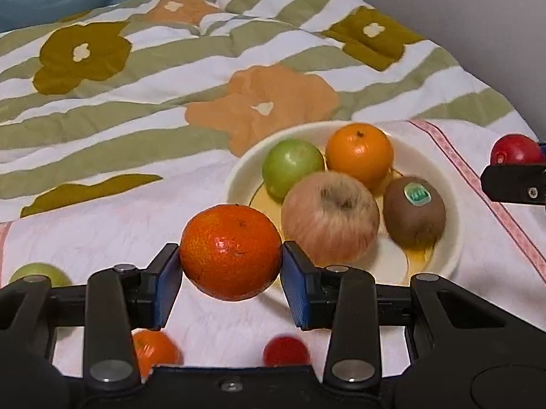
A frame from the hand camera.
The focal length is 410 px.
Query: Would the green apple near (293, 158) need a longer hook than the large orange near (228, 250) to pull it in to the camera?
Result: Yes.
Query: Someone says the large orange near (228, 250) is nearer to the camera than the green apple. Are they right?
Result: Yes.
